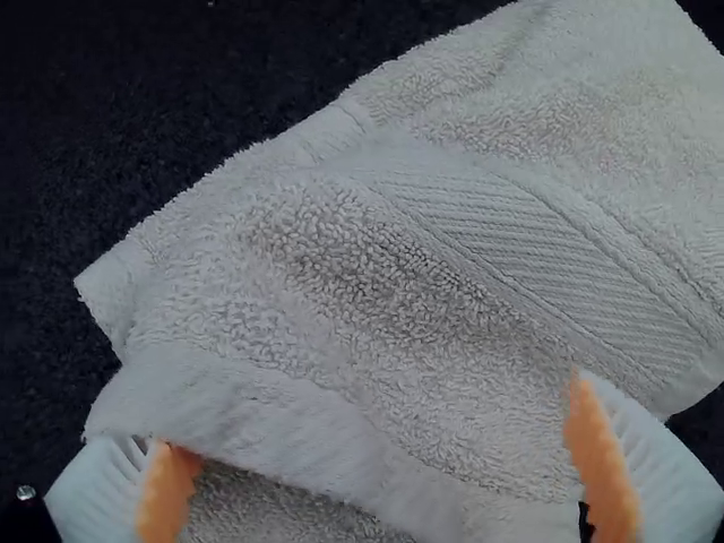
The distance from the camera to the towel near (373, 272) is 14 centimetres.
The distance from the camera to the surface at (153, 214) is 17 centimetres.
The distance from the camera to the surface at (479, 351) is 14 centimetres.
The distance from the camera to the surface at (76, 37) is 18 centimetres.
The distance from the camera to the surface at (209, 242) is 13 centimetres.
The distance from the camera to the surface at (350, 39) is 19 centimetres.
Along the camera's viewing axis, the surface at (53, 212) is 16 centimetres out.
